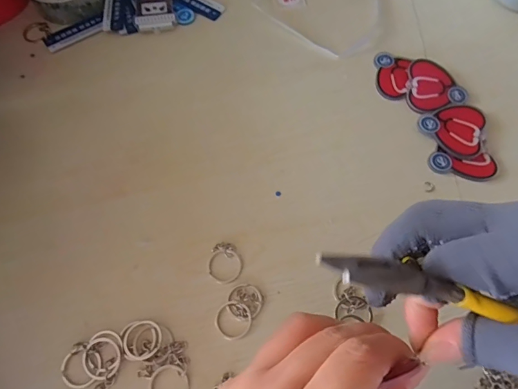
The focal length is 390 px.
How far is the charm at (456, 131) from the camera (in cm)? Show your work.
Endpoints: (417, 125), (485, 125)
True span ≈ 5.6 cm
Span in the image = 485 - 417 = 68 px
Depth = focal length * true span / span in the image = 390 * 5.6 / 68 = 32.1 cm
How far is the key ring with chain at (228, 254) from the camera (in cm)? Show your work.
Endpoints: (225, 242), (225, 284)
True span ≈ 3.0 cm
Span in the image = 284 - 242 = 42 px
Depth = focal length * true span / span in the image = 390 * 3.0 / 42 = 27.9 cm
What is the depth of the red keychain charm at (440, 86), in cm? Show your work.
Endpoints: (405, 95), (467, 94)
True span ≈ 5.4 cm
Span in the image = sqrt((467 - 405)^2 + (95 - 94)^2) = 62 px
Depth = focal length * true span / span in the image = 390 * 5.4 / 62 = 34.0 cm
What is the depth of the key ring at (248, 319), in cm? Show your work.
Endpoints: (233, 300), (233, 340)
True span ≈ 2.7 cm
Span in the image = 340 - 300 = 40 px
Depth = focal length * true span / span in the image = 390 * 2.7 / 40 = 26.3 cm
